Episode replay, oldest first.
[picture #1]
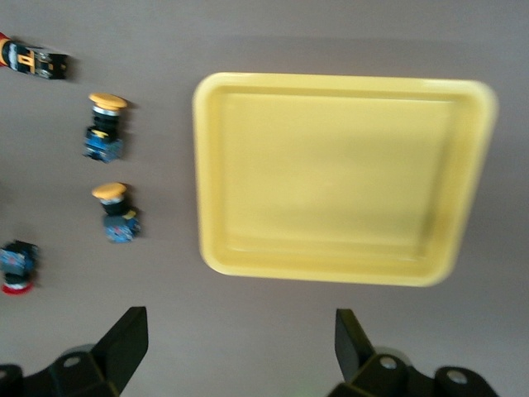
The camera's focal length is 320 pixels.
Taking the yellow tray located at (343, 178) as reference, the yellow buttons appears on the left side in the photo.
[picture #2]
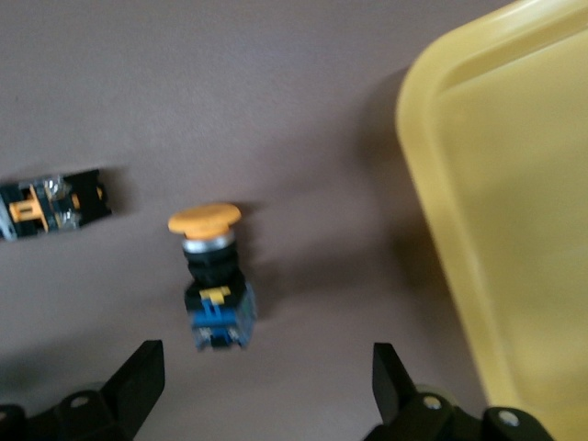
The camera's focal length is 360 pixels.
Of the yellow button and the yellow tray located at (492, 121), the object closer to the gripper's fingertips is the yellow button.
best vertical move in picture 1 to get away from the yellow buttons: down
